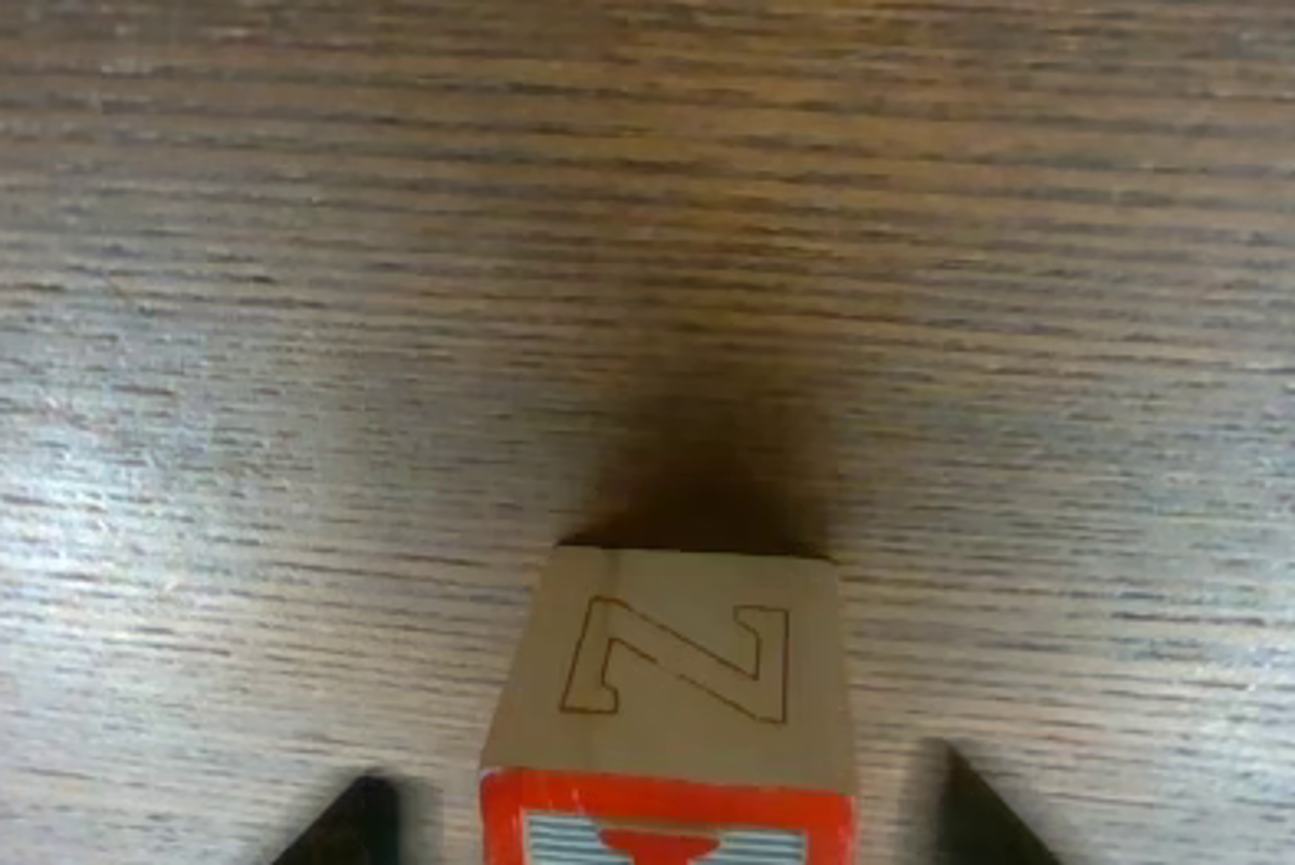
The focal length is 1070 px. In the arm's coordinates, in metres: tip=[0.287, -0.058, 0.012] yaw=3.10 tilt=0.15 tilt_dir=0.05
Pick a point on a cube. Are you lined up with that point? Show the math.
Cube: pixel (668, 754)
Where the gripper would land: (618, 820)
Gap right in the picture ≈ 0.004 m
Gap up in the picture ≈ 0.013 m
Picture right, in the arm's axes = (cos(yaw), sin(yaw)) = (cos(3.10), sin(3.10)) = (-0.999, 0.042)
Picture up, in the arm's axes = (-sin(yaw), cos(yaw)) = (-0.042, -0.999)
Move = gap right * picture right + gap up * picture up = 0.004 * (-0.999, 0.042) + 0.013 * (-0.042, -0.999) = (-0.005, -0.013) m
New position = tip + move = (0.287, -0.058) + (-0.005, -0.013) = (0.282, -0.071) m
Distance to move = sqrt((-0.005)^2 + (-0.013)^2) = 0.014 m
Lined up (within 0.02 m)? 0.014 < 0.02, so yes
